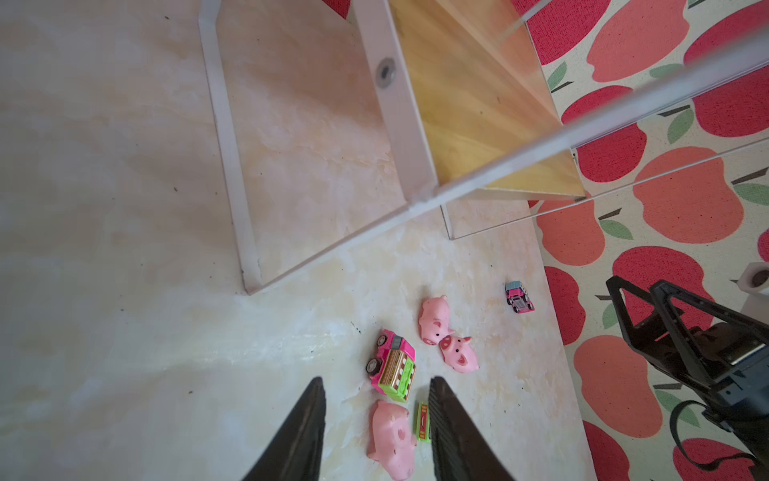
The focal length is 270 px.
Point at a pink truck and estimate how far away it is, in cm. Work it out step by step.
Pixel: (519, 297)
Endpoints: (509, 282), (524, 312)
Size in pixels = √((524 − 509)² + (312 − 282)²) = 34 px
Real size ≈ 5.5 cm
Distance = focal length × real size ÷ size in pixels = 270 × 5.5 ÷ 34 = 43.7 cm
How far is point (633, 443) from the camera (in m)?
0.56
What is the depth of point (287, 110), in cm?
24.9
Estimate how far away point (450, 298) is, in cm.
35.3
